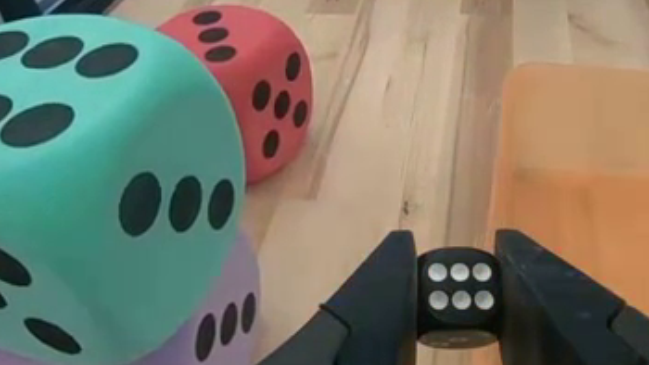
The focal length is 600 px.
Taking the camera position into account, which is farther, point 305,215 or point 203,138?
point 305,215

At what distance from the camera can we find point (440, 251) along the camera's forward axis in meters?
0.099

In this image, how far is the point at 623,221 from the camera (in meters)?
0.306

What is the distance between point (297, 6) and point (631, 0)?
28.4 cm

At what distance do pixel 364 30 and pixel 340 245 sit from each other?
22.1 cm

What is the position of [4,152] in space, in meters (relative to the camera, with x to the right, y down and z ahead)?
(-0.073, -0.007, 0.149)

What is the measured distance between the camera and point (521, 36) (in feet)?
1.471

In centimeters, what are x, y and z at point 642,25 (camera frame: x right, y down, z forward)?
(25.1, -12.4, 43.9)

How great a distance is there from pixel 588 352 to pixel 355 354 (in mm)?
24

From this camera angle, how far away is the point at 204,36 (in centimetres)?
33.8

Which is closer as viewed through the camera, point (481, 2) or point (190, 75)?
point (190, 75)

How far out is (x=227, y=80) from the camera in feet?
1.025

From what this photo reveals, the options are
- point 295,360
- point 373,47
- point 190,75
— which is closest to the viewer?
point 295,360

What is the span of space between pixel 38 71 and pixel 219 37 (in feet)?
0.560

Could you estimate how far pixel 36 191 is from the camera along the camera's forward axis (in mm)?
146

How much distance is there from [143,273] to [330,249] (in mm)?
160

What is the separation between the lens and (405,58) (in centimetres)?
44.3

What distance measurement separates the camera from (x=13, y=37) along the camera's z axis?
0.187m

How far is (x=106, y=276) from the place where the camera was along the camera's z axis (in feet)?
0.529

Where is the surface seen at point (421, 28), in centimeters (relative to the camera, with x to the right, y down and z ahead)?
(7.9, -12.4, 47.2)

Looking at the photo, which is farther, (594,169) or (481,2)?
(481,2)

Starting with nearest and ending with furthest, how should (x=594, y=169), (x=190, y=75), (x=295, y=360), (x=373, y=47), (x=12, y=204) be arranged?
(x=295, y=360)
(x=12, y=204)
(x=190, y=75)
(x=594, y=169)
(x=373, y=47)
